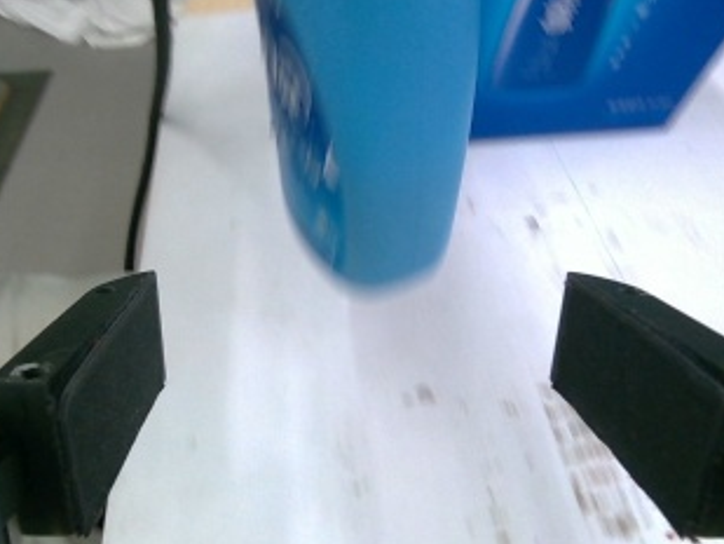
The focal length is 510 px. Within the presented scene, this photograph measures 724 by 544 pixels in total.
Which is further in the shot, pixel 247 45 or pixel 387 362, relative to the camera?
pixel 247 45

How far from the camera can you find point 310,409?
0.265 m

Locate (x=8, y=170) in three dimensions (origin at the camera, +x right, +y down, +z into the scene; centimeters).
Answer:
(-89.9, -26.0, 120.3)

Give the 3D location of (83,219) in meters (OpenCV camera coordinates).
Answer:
(-0.649, -0.123, 1.123)

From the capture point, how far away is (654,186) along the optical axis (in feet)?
1.220

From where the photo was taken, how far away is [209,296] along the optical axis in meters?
0.301

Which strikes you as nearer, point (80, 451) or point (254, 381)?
point (80, 451)

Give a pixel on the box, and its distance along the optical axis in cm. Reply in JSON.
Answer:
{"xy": [600, 62], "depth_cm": 34.4}

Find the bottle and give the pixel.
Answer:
[371, 132]

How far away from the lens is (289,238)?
330mm

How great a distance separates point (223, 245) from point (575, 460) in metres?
0.231

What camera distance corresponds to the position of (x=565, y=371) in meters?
0.101

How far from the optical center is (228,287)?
30.6cm

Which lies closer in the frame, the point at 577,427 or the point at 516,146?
the point at 577,427

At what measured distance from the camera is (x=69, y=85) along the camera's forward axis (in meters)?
1.400

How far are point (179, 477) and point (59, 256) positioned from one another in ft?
3.325

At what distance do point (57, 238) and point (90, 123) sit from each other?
400 millimetres

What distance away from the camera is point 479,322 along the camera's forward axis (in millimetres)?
301

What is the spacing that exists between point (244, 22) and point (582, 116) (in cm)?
31.5
